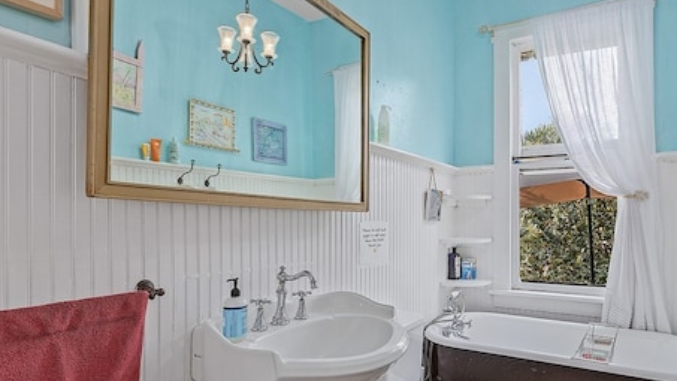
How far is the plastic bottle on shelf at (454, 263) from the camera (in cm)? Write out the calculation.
Endpoints: (454, 246), (454, 280)
Actual size: about 26.0 cm
Apparent size = 280 - 246 = 34 px
Focal length: about 410 px
Distance = focal length * actual size / apparent size = 410 * 26.0 / 34 = 313.5 cm
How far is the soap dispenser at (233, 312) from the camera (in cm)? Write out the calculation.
Endpoints: (235, 277), (234, 340)
Actual size: about 20.1 cm
Apparent size = sqrt((235 - 234)^2 + (340 - 277)^2) = 63 px
Distance = focal length * actual size / apparent size = 410 * 20.1 / 63 = 130.8 cm
